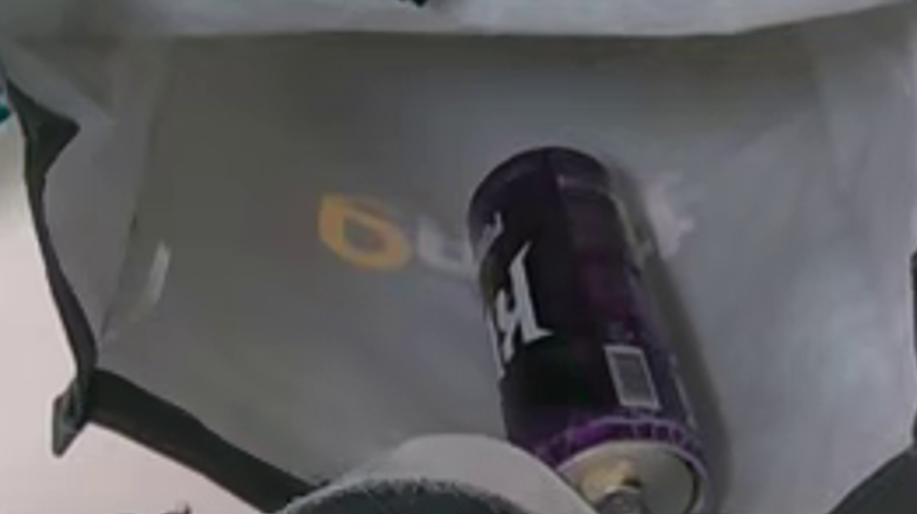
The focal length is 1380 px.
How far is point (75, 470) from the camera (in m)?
0.521
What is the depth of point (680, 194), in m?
0.503
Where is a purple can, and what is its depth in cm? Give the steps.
Pixel: (586, 361)
Edges: (499, 362), (658, 320)
Size in the image = sqrt((658 - 499)^2 + (362 - 320)^2) = 164 px
Real size: about 5.2 cm
Depth = focal length * real size / size in the image = 1380 * 5.2 / 164 = 43.8 cm
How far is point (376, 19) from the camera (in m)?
0.331
